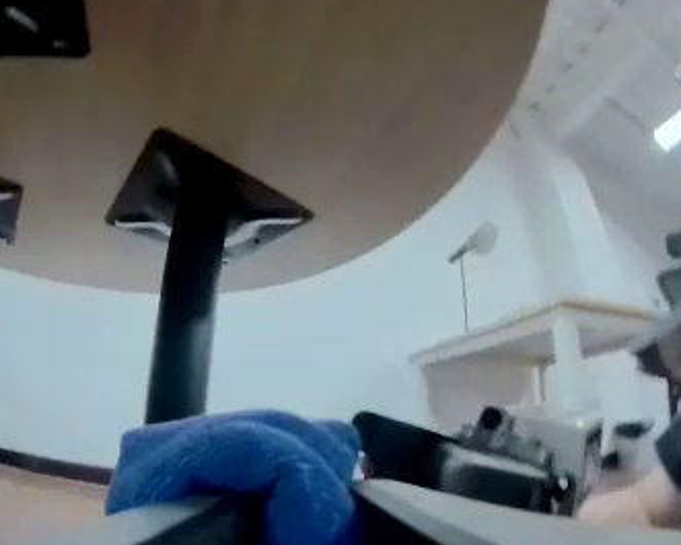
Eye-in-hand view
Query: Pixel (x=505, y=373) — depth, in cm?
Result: 188.0
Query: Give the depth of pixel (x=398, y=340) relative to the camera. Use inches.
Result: 68.2
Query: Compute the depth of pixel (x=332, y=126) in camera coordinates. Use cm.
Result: 31.3
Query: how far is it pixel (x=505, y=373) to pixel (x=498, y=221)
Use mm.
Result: 1170
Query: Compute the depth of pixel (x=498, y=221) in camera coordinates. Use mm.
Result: 2389
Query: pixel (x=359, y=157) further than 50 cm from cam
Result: No.
